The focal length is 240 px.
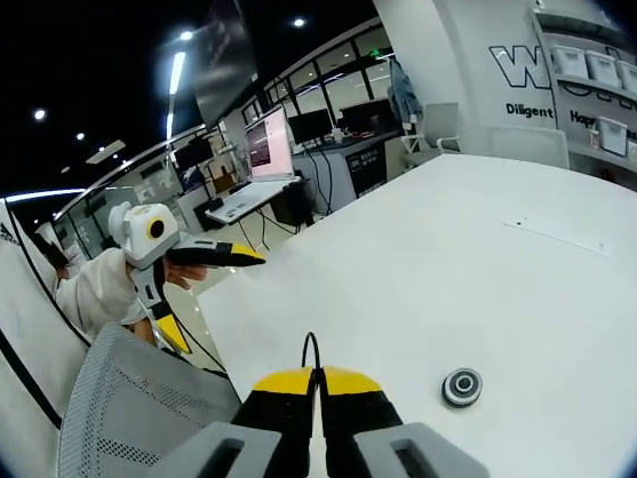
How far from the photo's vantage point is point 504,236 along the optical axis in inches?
14.71

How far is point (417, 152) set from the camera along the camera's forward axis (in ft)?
7.376

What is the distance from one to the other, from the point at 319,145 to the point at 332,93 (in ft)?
6.724

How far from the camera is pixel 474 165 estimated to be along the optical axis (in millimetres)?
778

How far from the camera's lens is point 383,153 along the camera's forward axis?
7.587 feet

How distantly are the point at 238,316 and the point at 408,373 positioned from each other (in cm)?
31.2

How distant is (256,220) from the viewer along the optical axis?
3.429m

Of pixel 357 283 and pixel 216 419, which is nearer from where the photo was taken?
pixel 216 419

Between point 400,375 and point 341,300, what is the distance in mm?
167

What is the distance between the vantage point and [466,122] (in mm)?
1822

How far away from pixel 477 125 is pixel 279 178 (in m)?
2.123

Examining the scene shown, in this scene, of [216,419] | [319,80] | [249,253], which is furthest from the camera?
[319,80]

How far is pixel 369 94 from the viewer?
3246 mm

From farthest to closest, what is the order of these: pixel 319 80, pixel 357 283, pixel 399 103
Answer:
pixel 319 80
pixel 399 103
pixel 357 283

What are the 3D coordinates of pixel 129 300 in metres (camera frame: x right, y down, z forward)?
(-0.269, 0.083, 0.260)

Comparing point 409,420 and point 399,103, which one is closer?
point 409,420

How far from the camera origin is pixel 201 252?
292 mm

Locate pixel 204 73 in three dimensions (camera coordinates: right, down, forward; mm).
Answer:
(-407, -612, 657)

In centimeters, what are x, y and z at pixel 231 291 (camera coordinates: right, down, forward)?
(-19.0, 11.3, 49.7)

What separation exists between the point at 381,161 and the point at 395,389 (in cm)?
238.6

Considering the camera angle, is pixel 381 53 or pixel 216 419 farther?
pixel 381 53

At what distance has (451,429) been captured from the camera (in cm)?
15.2

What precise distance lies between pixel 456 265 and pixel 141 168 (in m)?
6.702
